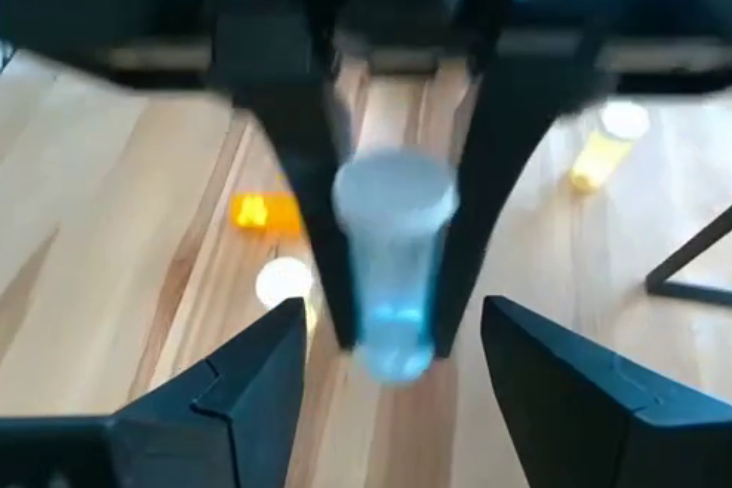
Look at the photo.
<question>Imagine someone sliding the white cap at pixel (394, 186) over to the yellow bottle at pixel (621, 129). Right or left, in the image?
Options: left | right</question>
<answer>right</answer>
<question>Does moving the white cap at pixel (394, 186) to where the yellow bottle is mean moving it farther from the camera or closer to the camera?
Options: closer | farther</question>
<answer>farther</answer>
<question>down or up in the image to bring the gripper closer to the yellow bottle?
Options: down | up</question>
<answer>up</answer>
